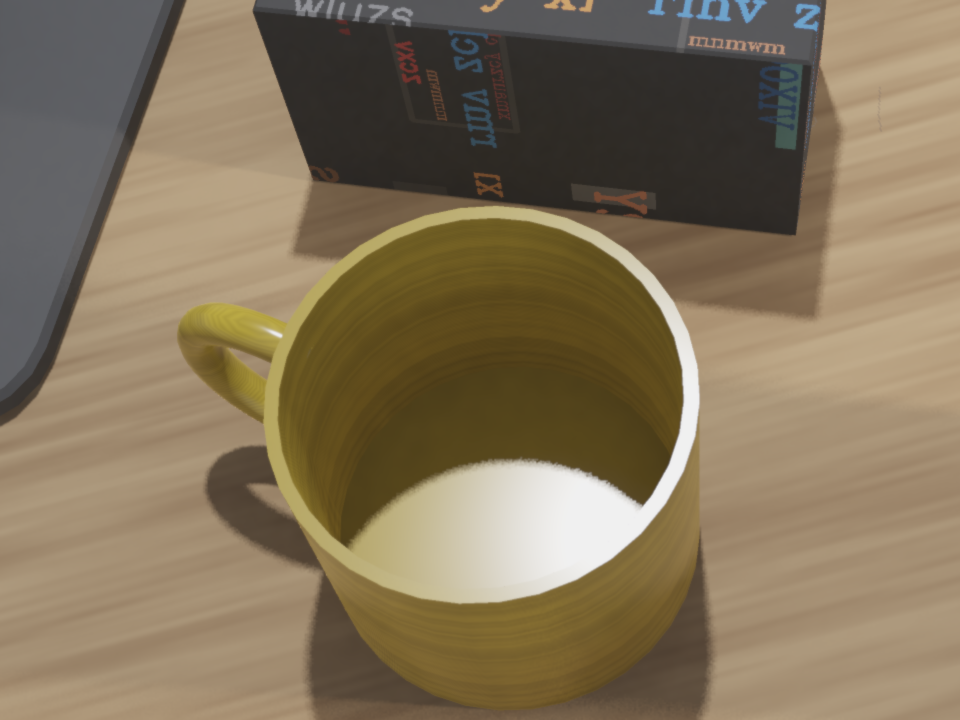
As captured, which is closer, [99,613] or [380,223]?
[99,613]

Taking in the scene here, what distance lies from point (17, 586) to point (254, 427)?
0.072 meters

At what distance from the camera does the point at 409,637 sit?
0.394 metres

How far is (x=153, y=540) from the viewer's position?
1.513 ft

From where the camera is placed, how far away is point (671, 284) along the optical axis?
0.477 meters

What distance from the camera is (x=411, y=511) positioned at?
0.453 meters

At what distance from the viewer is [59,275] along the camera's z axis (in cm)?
48.8

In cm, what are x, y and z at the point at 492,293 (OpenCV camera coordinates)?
(0.3, -1.6, 43.2)

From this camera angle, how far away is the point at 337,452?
44.2 centimetres

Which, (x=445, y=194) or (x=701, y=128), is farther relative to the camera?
(x=445, y=194)

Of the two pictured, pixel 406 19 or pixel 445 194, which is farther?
pixel 445 194

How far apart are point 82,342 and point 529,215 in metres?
0.150

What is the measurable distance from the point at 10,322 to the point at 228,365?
79mm

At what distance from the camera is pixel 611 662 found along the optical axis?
42.0 centimetres

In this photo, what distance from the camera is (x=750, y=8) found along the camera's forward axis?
1.374ft

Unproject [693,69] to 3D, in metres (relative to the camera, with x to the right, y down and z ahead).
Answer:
(0.049, -0.067, 0.421)

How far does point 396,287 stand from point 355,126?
0.073 meters
